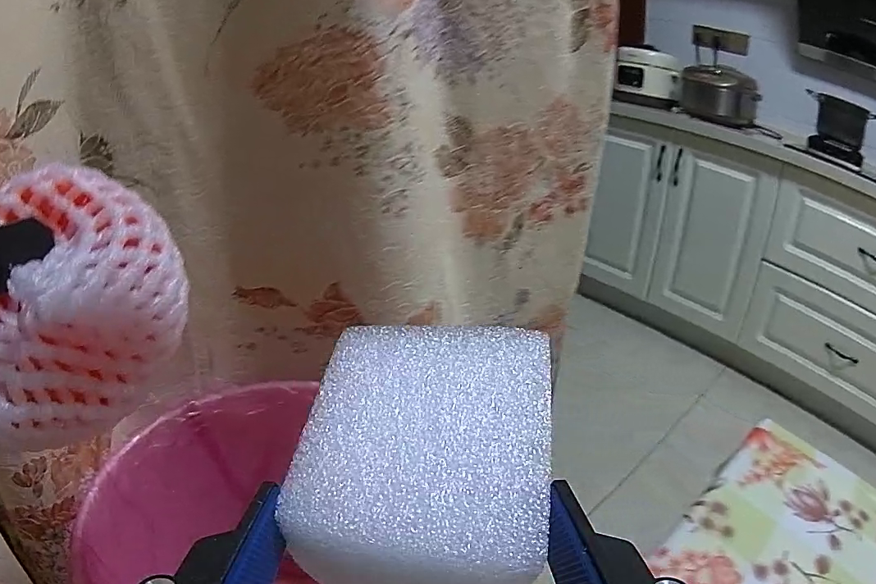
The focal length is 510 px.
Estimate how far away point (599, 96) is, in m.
0.449
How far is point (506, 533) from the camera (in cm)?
9.9
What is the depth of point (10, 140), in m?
0.170
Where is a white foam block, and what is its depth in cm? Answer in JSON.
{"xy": [412, 498], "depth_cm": 10.6}
